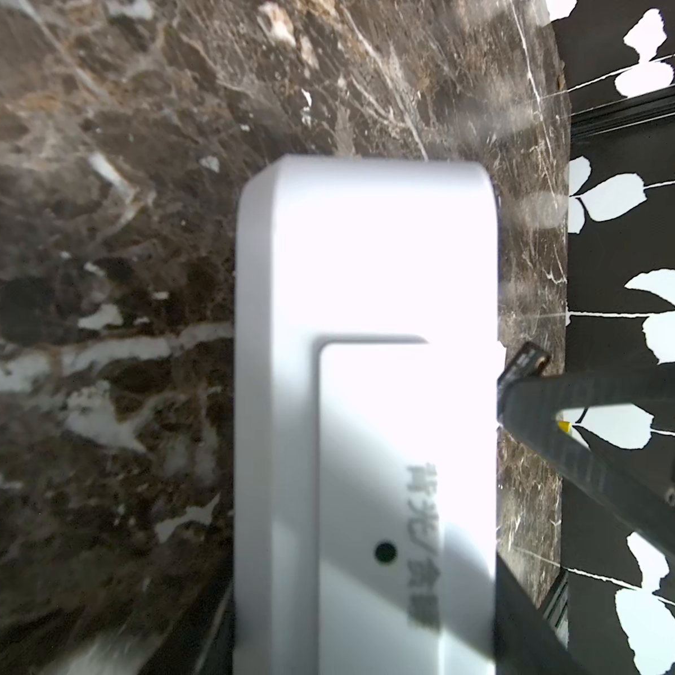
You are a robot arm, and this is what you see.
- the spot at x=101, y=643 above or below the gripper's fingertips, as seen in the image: below
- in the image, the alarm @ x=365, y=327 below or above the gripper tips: above
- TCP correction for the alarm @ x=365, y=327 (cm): right by 0.2 / up by 5.9
